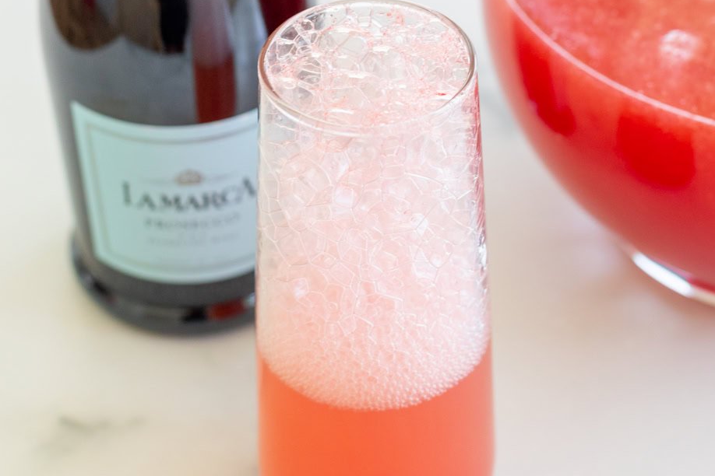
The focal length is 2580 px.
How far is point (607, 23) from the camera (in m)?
0.675
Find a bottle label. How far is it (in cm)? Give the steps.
Position in the image: (170, 195)
Opposite edges: (77, 146), (255, 240)
Apparent span = sqrt((255 - 77)^2 + (240 - 146)^2) = 201 px
True span: about 5.4 cm
Depth = focal length * true span / apparent span = 2580 * 5.4 / 201 = 69.3 cm
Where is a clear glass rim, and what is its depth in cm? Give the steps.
Position in the image: (389, 124)
Opposite edges: (259, 76), (475, 62)
Apparent span = sqrt((475 - 259)^2 + (76 - 62)^2) = 216 px
True span: about 4.9 cm
Depth = focal length * true span / apparent span = 2580 * 4.9 / 216 = 58.5 cm
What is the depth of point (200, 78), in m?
0.699
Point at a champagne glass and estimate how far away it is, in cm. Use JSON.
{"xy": [370, 289], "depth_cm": 60.2}
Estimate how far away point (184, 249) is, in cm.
70.2
